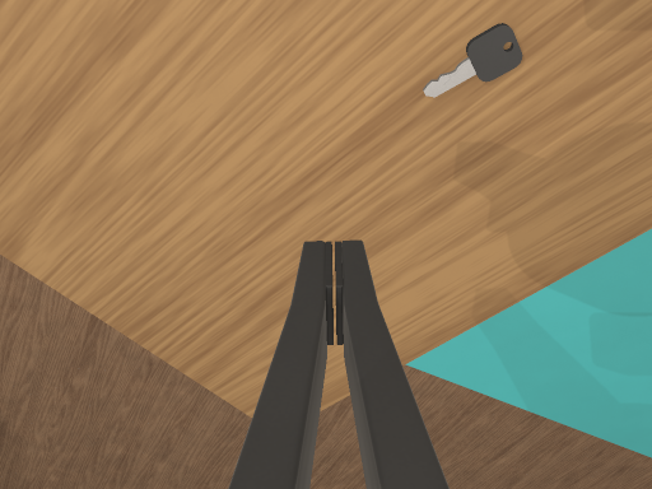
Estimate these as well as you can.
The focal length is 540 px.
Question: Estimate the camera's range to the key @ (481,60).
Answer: I'd estimate 22.3 centimeters.

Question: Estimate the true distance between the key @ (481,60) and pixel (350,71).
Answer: Approximately 5.4 centimeters.

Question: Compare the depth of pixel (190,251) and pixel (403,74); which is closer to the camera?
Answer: Should be pixel (403,74).

